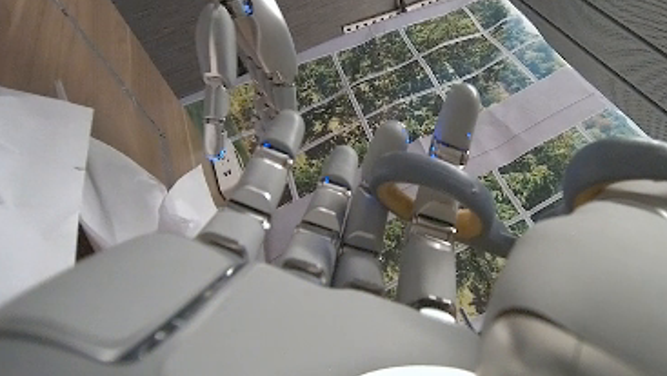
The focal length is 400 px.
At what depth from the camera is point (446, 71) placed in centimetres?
98.7

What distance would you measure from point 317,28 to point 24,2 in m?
1.785

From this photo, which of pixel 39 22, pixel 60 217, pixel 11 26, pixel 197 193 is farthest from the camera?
pixel 197 193

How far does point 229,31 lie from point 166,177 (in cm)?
31.1

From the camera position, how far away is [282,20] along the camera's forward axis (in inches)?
16.68

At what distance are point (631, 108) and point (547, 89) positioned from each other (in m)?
1.084

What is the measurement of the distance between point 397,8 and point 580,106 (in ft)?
5.321

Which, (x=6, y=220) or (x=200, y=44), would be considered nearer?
(x=6, y=220)

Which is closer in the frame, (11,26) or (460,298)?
(11,26)

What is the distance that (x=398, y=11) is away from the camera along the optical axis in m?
2.212

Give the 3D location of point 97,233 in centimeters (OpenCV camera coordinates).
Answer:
(-18.2, 3.4, 38.0)

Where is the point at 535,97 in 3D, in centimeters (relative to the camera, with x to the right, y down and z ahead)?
(45.3, -19.1, 83.6)

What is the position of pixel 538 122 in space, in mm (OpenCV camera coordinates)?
(440, -131, 794)

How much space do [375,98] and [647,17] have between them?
3.931ft

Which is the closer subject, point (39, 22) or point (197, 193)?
point (39, 22)

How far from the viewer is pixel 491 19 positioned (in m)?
1.053

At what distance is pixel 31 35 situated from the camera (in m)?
0.463

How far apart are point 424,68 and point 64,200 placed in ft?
2.787

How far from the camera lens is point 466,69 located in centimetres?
96.6

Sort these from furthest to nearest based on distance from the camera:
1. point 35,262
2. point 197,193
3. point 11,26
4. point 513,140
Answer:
point 513,140, point 197,193, point 11,26, point 35,262

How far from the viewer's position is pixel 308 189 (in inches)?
36.06

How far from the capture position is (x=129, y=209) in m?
0.485

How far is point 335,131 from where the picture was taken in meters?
0.988
